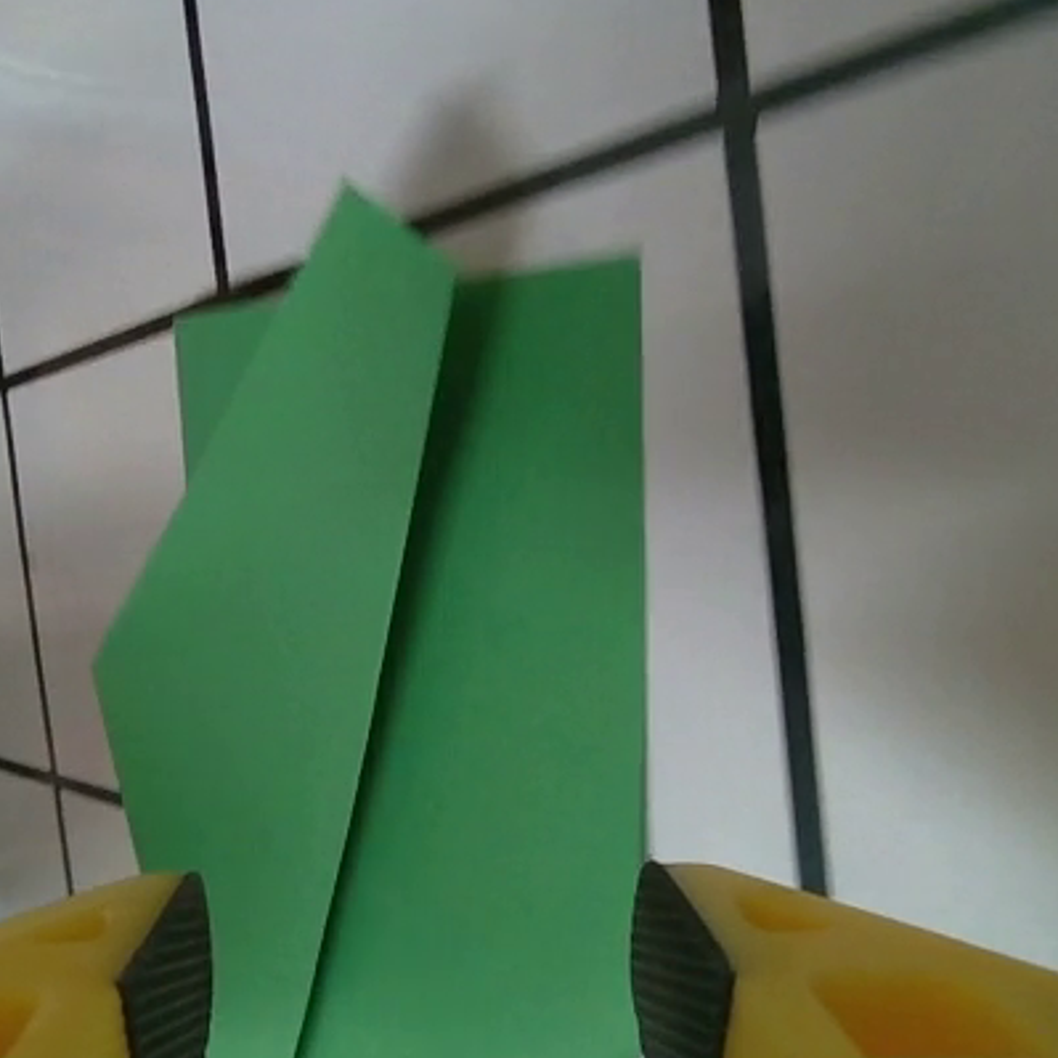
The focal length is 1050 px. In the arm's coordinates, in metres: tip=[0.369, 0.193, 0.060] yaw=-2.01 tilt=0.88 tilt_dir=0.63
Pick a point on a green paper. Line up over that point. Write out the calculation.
Green paper: at (237, 669)
Going straight down, the gripper lands at: (714, 794)
Error right in the picture ≈ -0.077 m
Error up in the picture ≈ 0.007 m
Picture right, in the arm's axes = (cos(yaw), sin(yaw)) = (cos(-2.01), sin(-2.01)) = (-0.425, -0.905)
Picture up, in the arm's axes = (-sin(yaw), cos(yaw)) = (0.905, -0.425)
Move = error right × picture right + error up × picture up = -0.077 × (-0.425, -0.905) + 0.007 × (0.905, -0.425) = (0.039, 0.067) m
New position = tip + move = (0.369, 0.193) + (0.039, 0.067) = (0.408, 0.260) m
Distance to move = √(0.039² + 0.067²) = 0.078 m
Lined up before the move (within 0.02 m)? 0.078 ≥ 0.02, so no
